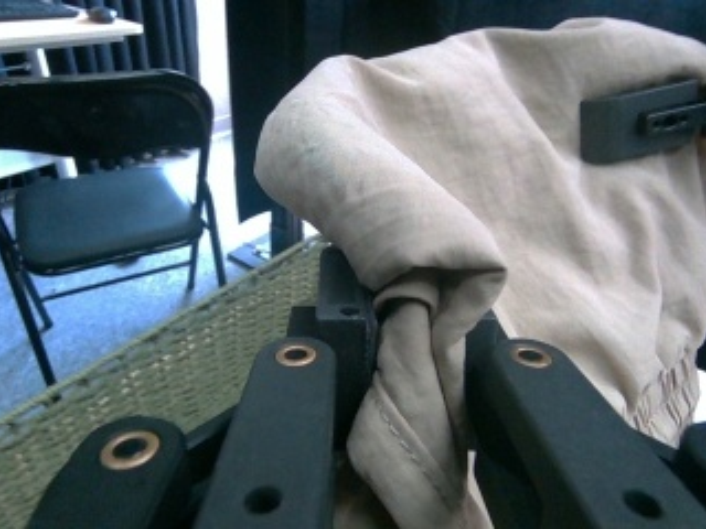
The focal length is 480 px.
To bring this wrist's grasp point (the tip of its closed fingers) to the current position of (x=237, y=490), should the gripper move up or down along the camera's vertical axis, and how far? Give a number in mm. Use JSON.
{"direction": "down", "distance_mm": 17}

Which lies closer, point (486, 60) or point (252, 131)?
point (486, 60)

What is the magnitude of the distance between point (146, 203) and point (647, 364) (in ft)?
3.698

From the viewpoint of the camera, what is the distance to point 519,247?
16.9cm

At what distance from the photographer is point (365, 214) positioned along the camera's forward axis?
9.0cm

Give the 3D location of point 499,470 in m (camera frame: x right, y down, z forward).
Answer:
(0.022, 0.031, 0.073)

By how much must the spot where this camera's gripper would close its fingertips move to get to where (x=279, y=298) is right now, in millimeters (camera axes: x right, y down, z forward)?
(-81, 27, 369)

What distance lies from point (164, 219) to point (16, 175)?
40.58 inches

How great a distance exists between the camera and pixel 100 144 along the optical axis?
33.09 inches

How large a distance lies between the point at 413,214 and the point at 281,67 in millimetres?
1315

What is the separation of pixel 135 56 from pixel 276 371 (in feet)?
7.688

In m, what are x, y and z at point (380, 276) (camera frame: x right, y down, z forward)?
(0.005, 0.002, 0.088)

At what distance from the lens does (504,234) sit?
0.547 ft

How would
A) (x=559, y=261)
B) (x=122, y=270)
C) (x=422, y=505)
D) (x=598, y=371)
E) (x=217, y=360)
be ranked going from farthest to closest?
(x=122, y=270) → (x=217, y=360) → (x=559, y=261) → (x=598, y=371) → (x=422, y=505)

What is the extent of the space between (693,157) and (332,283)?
0.178 metres

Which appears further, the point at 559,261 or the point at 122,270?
the point at 122,270

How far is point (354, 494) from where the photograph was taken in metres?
0.082

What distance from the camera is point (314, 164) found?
97 mm

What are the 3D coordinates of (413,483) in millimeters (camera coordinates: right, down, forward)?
(10, 35, 77)

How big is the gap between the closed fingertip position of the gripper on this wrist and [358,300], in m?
0.027

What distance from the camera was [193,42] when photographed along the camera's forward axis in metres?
2.209

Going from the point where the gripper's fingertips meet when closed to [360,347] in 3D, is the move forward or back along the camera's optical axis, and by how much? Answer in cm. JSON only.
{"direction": "back", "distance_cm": 3.0}

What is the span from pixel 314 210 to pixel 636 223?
14.4cm

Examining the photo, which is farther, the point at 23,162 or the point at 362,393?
the point at 23,162

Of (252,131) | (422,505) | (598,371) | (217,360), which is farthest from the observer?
(252,131)

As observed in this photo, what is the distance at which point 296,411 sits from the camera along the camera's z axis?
0.063 meters

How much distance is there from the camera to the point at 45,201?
3.533 ft
